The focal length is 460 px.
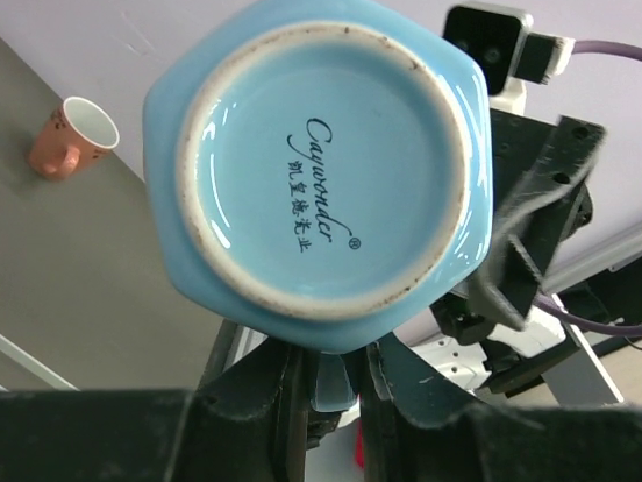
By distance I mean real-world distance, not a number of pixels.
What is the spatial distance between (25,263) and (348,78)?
0.488 metres

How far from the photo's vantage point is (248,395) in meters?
0.075

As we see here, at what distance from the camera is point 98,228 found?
0.563m

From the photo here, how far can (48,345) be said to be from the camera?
16.84 inches

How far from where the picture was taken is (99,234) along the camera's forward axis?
55.8 cm

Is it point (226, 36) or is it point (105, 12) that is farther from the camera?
point (105, 12)

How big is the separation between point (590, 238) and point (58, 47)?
0.887 m

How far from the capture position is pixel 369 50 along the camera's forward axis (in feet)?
0.226

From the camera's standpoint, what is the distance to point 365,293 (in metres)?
0.075

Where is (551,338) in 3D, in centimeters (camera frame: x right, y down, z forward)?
(25.5, 10.7, 49.1)

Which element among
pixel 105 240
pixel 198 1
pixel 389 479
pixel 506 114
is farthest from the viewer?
pixel 198 1

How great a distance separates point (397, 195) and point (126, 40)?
2.225 feet

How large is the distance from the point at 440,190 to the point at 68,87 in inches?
28.70

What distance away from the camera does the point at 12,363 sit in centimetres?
39.1

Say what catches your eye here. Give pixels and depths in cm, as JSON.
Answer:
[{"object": "salmon mug", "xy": [72, 140], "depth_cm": 49.4}]

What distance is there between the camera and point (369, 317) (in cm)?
7.8

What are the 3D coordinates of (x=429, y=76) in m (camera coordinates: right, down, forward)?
(0.017, -0.025, 0.070)

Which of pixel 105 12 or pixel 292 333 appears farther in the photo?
pixel 105 12
